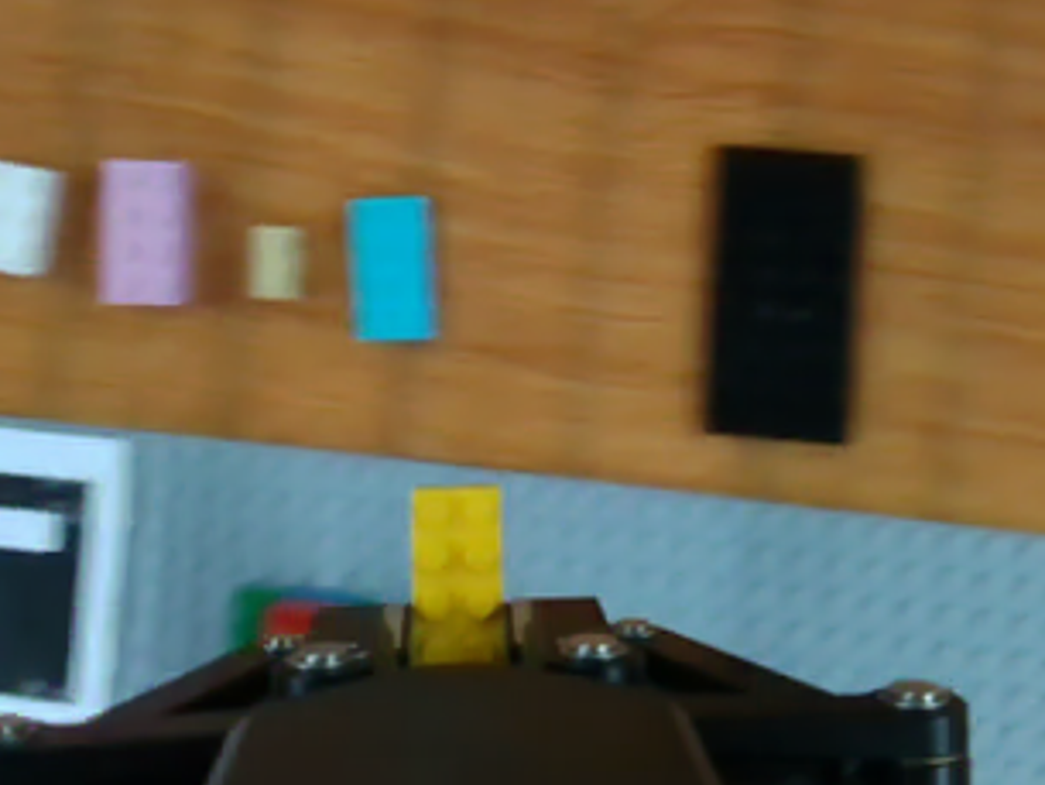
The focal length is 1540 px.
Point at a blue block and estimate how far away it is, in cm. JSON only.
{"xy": [392, 221], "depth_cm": 34.5}
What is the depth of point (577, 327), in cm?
34.7
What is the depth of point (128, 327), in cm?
35.5
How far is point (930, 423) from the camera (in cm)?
34.1
